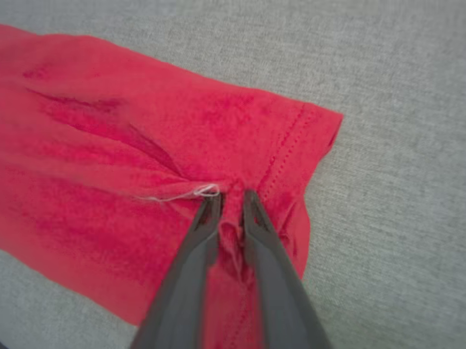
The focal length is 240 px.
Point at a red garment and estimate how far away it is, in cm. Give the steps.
Position in the image: (68, 127)
Opposite edges: (63, 284), (134, 52)
Apparent size = √((134 - 63)² + (284 - 52)²) = 243 px
True size ≈ 13.8 cm
Distance = focal length · true size / apparent size = 240 · 13.8 / 243 = 13.6 cm
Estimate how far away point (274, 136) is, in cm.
11.3
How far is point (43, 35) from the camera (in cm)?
15.3
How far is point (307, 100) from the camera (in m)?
0.117
